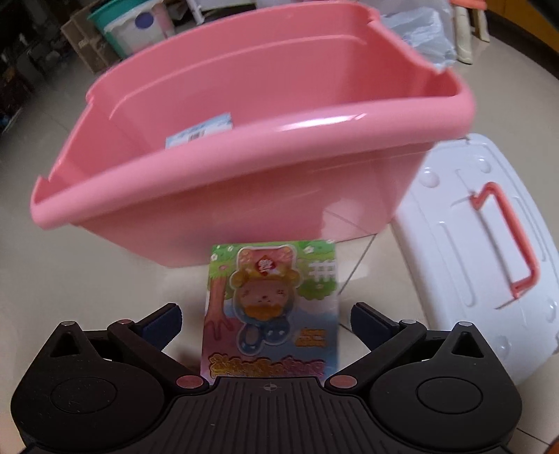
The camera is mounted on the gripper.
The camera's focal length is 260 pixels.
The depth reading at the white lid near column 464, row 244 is 188 mm.
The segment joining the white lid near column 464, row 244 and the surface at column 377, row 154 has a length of 153 mm.
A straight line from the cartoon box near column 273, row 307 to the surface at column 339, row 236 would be 98 mm long.
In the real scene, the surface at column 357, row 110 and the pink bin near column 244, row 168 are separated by 48 mm, point to point.
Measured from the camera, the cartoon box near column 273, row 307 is 149 mm away.
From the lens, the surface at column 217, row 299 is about 158 mm away.
